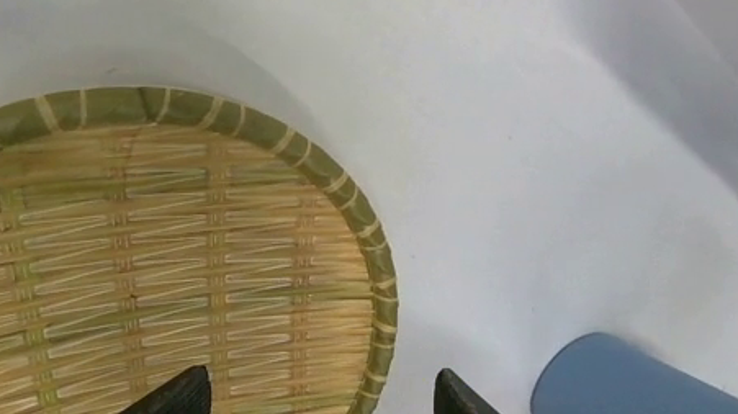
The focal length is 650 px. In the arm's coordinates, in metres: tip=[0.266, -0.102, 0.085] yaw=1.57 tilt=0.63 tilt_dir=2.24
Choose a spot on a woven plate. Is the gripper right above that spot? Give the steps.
Woven plate: pixel (79, 246)
Spot straight below the gripper: (221, 270)
Gap right in the picture: about -0.039 m
Gap up in the picture: about 0.017 m
Picture right, in the arm's axes = (cos(yaw), sin(yaw)) = (cos(1.57), sin(1.57)) = (0.001, 1.000)
Picture up, in the arm's axes = (-sin(yaw), cos(yaw)) = (-1.000, 0.001)
Move = gap right * picture right + gap up * picture up = -0.039 * (0.001, 1.000) + 0.017 * (-1.000, 0.001) = (-0.017, -0.039) m
Target = tip + move = (0.266, -0.102) + (-0.017, -0.039) = (0.249, -0.141) m
Length of the move = sqrt((-0.017)^2 + (-0.039)^2) = 0.043 m
Lined up (within 0.02 m)? 0.043 >= 0.02, so no
